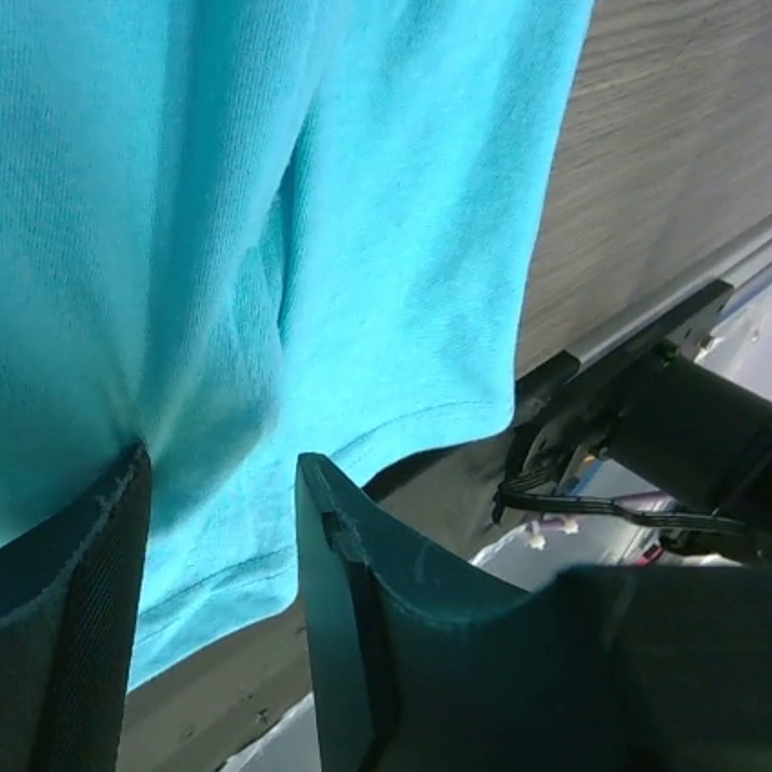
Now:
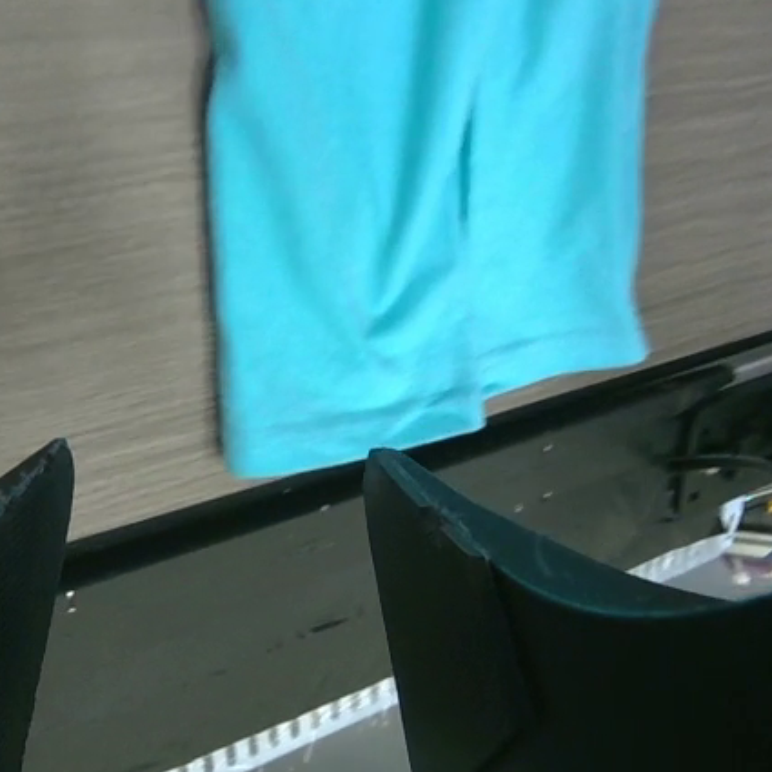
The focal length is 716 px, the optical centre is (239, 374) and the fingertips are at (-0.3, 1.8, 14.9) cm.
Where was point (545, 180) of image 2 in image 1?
[417, 213]
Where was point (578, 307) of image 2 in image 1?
[441, 379]
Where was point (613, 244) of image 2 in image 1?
[505, 295]
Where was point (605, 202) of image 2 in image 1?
[502, 241]
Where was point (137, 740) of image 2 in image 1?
out of view
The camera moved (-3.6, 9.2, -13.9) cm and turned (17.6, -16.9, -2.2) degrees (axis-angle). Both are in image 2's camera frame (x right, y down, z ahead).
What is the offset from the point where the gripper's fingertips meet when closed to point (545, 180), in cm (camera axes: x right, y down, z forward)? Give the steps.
Match in image 1: (417, 213)
Lens distortion: small
Without the rotation = (417, 213) rotated by (-17.6, 16.9, 2.2) degrees = (664, 443)
Disparity in y = 443 - 180 = 263 px
Pixels from centre = 443 - 374 = 69 px
Depth = (focal length · move down - pixels from centre · move ahead) / disparity = (716 · 9.2 - 69 · (-13.9)) / 263 = (6587.2 - (-959.1)) / 263 = 7546.3 / 263 = 28.7 cm
Right of the camera = (x - centre x) · depth / focal length = (545 - 239) · 28.7 / 716 = 12.3 cm
Down from the camera = (y - centre y) · depth / focal length = (180 - 374) · 28.7 / 716 = -7.8 cm
Offset = (right, down, depth) - fingertips = (12.3, -7.8, 28.7) - (-0.3, 1.8, 14.9) = (12.6, -9.6, 13.8) cm
Would the fingertips close on that exact spot? no
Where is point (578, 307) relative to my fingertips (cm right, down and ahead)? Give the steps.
Match in image 1: (441, 379)
Lens distortion: small
Without the rotation = (441, 379) rotated by (-17.6, 16.9, 2.2) degrees = (715, 641)
Disparity in y = 641 - 307 = 334 px
Pixels from centre = 641 - 374 = 267 px
Depth = (focal length · move down - pixels from centre · move ahead) / disparity = (716 · 9.2 - 267 · (-13.9)) / 334 = (6587.2 - (-3711.3)) / 334 = 10298.5 / 334 = 30.8 cm
Right of the camera = (x - centre x) · depth / focal length = (578 - 239) · 30.8 / 716 = 14.6 cm
Down from the camera = (y - centre y) · depth / focal length = (307 - 374) · 30.8 / 716 = -2.9 cm
Offset = (right, down, depth) - fingertips = (14.6, -2.9, 30.8) - (-0.3, 1.8, 14.9) = (14.9, -4.7, 15.9) cm
Would the fingertips close on that exact spot? no
